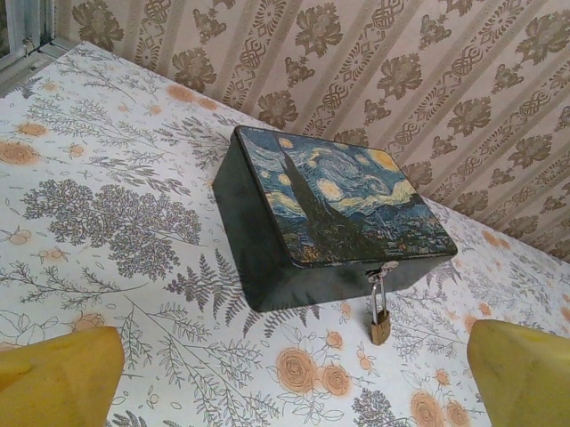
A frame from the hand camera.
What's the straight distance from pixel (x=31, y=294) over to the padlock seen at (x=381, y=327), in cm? 31 centimetres
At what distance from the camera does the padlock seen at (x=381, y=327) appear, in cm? 36 centimetres
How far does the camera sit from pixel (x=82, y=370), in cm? 8 centimetres
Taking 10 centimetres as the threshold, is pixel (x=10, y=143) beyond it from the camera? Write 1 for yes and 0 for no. 1
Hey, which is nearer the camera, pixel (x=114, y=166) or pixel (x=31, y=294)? pixel (x=31, y=294)
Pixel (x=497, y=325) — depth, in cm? 8 centimetres
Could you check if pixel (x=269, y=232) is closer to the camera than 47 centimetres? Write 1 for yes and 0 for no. 1
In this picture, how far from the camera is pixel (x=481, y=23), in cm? 47 centimetres
